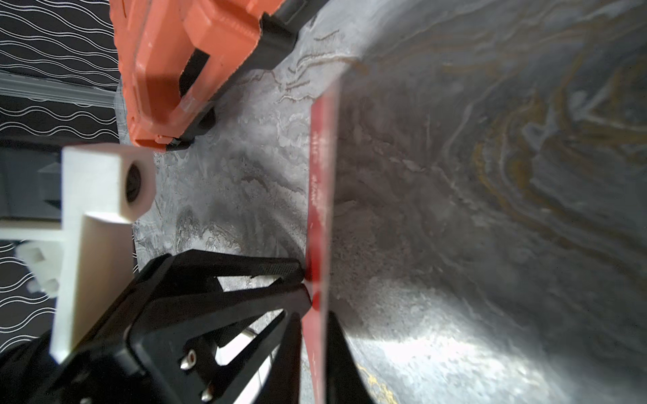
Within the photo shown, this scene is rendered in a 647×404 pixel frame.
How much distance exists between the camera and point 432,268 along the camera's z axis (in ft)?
0.329

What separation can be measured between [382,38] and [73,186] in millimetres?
144

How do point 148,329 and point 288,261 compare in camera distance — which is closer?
point 148,329

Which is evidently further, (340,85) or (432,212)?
(340,85)

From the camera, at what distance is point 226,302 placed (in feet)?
0.364

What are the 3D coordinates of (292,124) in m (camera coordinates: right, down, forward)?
(-0.014, -0.046, 0.151)

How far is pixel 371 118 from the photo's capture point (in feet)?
0.369

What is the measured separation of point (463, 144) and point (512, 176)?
19mm

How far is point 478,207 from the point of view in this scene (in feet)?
0.285

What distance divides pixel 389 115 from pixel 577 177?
6.6cm

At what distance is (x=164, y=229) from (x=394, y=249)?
406mm

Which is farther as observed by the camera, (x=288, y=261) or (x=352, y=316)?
(x=288, y=261)

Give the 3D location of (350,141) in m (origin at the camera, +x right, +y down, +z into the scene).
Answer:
(0.020, -0.028, 0.122)

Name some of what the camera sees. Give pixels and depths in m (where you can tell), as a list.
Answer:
- orange tool case [168,63]: 0.176 m
- red card [320,196]

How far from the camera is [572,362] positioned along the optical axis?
74mm

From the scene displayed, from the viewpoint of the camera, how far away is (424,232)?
10.1cm

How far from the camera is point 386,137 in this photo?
108mm

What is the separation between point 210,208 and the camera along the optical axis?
25.3 centimetres
